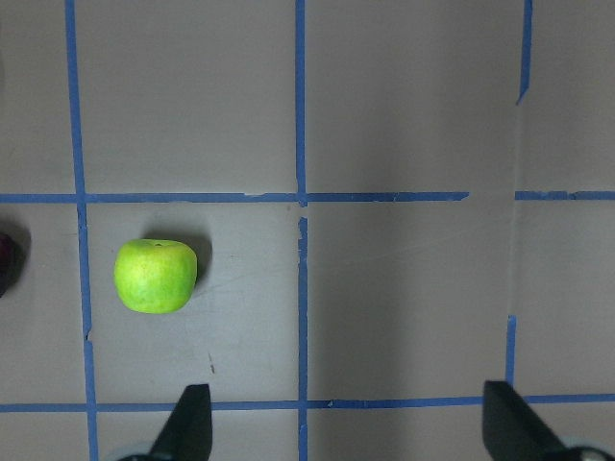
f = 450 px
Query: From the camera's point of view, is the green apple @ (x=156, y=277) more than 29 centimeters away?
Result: Yes.
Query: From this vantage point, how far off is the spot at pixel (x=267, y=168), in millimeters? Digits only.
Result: 484
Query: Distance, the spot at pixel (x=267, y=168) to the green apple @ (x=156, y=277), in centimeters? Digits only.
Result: 16.2
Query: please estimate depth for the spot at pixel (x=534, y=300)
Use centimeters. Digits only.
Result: 50.8
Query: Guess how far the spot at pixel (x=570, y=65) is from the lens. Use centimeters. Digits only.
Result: 48.1
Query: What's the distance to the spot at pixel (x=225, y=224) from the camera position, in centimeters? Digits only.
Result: 49.0
